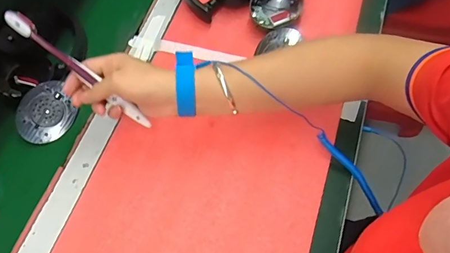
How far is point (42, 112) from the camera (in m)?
0.49
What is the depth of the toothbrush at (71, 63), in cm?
42.1
